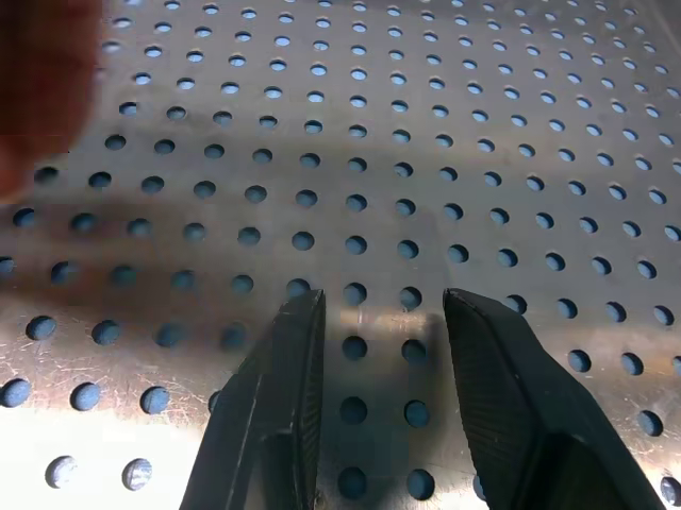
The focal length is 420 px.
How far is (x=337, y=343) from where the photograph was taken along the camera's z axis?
112mm

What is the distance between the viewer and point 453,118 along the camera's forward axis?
0.538ft

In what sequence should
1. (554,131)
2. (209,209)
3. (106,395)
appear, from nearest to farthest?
(106,395) → (209,209) → (554,131)

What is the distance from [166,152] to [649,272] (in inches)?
6.65

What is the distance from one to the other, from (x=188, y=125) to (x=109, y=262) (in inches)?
2.21

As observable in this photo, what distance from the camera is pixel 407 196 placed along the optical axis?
14.0cm

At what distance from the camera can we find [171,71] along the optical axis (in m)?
0.16

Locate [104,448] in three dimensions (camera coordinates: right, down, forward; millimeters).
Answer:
(-52, 43, 94)

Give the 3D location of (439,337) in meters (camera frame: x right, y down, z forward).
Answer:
(0.029, 0.023, 0.117)

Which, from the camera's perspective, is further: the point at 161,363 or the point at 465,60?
the point at 465,60

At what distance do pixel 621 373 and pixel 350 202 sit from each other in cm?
9.5

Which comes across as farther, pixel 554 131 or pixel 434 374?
pixel 554 131

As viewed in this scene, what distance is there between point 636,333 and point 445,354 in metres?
0.06

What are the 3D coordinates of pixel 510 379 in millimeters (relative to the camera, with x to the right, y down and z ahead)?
(28, 20, 66)

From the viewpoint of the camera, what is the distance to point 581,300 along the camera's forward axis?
0.425ft

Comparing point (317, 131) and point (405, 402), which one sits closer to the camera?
point (405, 402)

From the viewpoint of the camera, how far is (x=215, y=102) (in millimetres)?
151

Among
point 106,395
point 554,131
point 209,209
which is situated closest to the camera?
point 106,395

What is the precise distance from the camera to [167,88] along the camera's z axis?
151 millimetres

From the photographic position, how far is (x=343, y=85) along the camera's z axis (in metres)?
0.16

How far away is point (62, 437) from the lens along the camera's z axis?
93mm

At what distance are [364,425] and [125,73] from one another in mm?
146
